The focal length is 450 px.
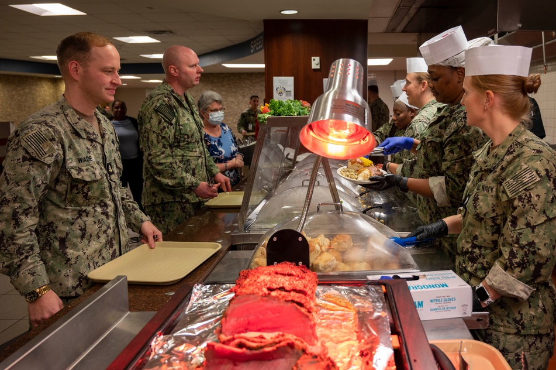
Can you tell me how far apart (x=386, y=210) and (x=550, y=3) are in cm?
350

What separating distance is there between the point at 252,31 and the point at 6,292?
257 inches

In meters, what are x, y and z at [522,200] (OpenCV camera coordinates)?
(0.84, 0.05, 1.55)

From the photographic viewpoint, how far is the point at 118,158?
7.42 ft

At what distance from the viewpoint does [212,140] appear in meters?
4.50

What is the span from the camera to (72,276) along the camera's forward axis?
6.26 ft

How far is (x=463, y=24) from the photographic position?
18.5ft

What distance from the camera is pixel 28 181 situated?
172 centimetres

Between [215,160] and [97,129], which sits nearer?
[97,129]

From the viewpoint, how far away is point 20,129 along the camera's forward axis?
5.83ft

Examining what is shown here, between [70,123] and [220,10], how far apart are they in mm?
4599

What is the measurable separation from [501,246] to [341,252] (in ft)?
1.91

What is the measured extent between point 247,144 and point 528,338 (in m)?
4.61

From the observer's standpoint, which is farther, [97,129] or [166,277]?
[97,129]

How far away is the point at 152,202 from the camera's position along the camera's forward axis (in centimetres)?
321

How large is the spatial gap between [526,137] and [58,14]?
760 cm

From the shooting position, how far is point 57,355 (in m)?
1.03

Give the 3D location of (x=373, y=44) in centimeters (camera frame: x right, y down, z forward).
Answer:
(229, -338, 1082)

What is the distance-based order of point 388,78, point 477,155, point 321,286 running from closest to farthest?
point 321,286 → point 477,155 → point 388,78

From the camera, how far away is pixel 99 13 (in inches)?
281

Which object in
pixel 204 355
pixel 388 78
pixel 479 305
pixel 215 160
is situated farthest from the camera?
pixel 388 78

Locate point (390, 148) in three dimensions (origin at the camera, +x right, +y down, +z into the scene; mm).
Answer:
(760, -246, 3038)
